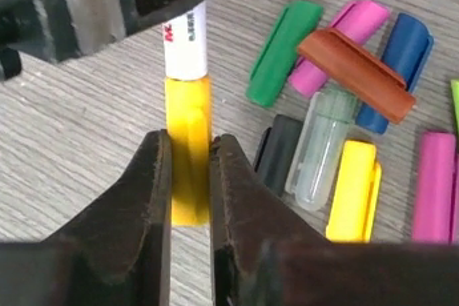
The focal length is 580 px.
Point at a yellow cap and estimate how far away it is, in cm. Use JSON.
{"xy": [186, 93], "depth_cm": 12.9}
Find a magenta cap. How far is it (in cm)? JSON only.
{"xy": [442, 166], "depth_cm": 18.8}
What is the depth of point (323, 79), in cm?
20.5
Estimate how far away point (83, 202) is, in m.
0.24
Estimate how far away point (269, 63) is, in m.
0.21
